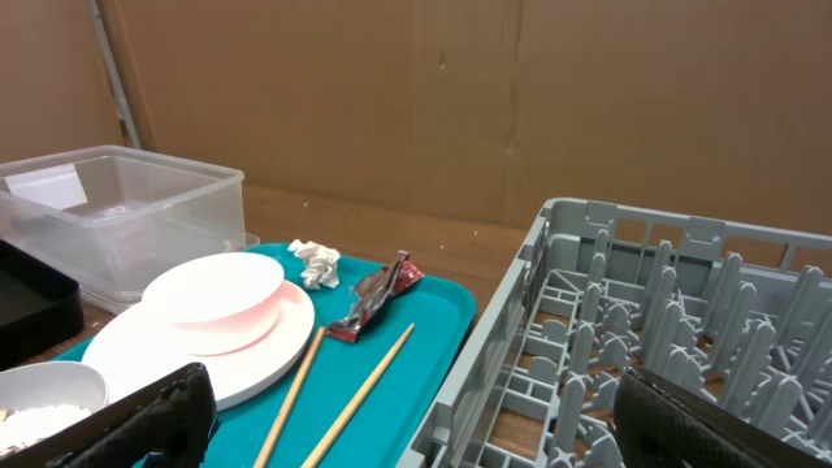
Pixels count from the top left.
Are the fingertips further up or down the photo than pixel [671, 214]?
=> down
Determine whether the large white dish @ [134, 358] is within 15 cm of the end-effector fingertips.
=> no
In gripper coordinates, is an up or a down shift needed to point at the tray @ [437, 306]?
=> down
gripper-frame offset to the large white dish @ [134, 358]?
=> left: 23.4 cm, down: 17.0 cm and forward: 20.2 cm
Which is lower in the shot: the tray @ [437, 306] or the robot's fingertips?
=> the robot's fingertips
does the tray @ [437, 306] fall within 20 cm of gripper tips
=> no
